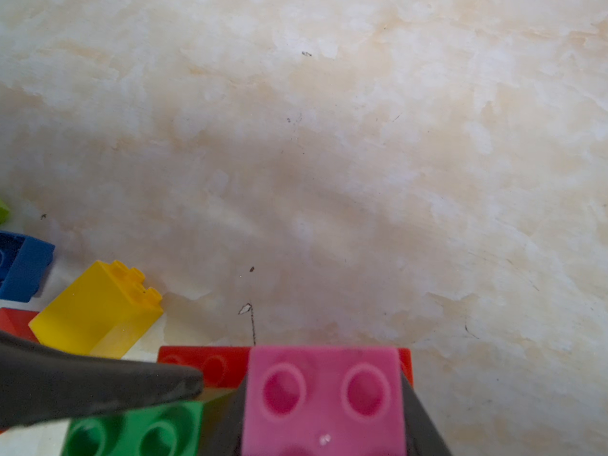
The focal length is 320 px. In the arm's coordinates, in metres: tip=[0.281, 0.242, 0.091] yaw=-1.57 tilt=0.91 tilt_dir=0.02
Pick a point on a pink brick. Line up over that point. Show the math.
Pink brick: at (324, 421)
Spot straight below the gripper: (326, 384)
Error right in the image: about 0.001 m
Error up in the image: about -0.005 m
Image right, in the arm's axes = (cos(yaw), sin(yaw)) = (cos(-1.57), sin(-1.57)) = (0.001, -1.000)
Image up, in the arm's axes = (-sin(yaw), cos(yaw)) = (1.000, 0.001)
Move = error right * image right + error up * image up = 0.001 * (0.001, -1.000) + (-0.005) * (1.000, 0.001) = (-0.005, -0.001) m
New position = tip + move = (0.281, 0.242) + (-0.005, -0.001) = (0.276, 0.241) m
Length of the move = sqrt((-0.005)^2 + (-0.001)^2) = 0.005 m
Already lined up (within 0.02 m)? 0.005 < 0.02, so yes
